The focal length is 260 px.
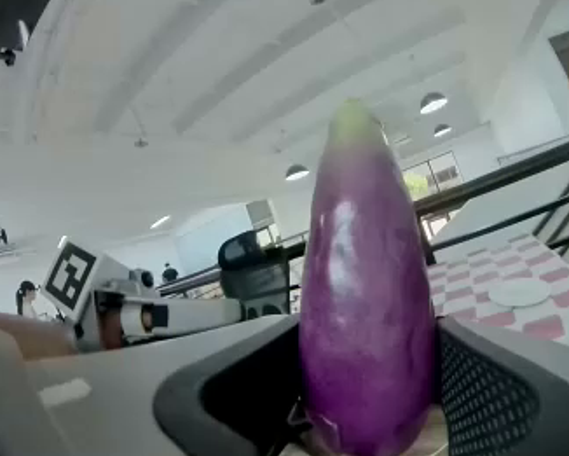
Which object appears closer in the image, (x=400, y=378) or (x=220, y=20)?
(x=400, y=378)

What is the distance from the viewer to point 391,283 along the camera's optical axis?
0.079m

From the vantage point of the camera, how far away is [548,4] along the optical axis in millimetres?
992

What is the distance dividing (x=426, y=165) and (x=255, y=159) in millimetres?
4667

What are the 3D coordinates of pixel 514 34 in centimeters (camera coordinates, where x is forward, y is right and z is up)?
(169.6, 240.5, 218.5)

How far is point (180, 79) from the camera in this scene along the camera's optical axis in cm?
377.2

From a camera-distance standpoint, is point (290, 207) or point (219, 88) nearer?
point (219, 88)

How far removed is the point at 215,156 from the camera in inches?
239.39

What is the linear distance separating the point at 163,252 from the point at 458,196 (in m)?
9.104

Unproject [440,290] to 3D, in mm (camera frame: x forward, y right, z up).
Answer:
(755, 494, -222)

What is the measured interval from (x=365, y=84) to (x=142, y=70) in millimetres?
3913

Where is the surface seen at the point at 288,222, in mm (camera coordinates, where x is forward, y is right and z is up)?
(7691, 115, 146)

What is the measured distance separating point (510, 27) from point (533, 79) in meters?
1.018

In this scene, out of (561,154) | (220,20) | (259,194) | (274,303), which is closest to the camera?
(561,154)

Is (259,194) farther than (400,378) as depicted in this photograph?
Yes

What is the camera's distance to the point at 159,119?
4628 millimetres

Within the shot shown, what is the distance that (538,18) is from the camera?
3.954 feet

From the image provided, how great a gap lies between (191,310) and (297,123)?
19.815 feet

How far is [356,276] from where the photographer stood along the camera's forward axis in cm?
8.2

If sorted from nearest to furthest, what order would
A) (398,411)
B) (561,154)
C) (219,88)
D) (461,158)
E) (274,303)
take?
1. (398,411)
2. (561,154)
3. (274,303)
4. (219,88)
5. (461,158)

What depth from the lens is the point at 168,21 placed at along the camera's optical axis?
8.358ft

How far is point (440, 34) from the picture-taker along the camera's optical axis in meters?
3.282

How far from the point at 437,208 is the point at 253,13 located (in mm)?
3349
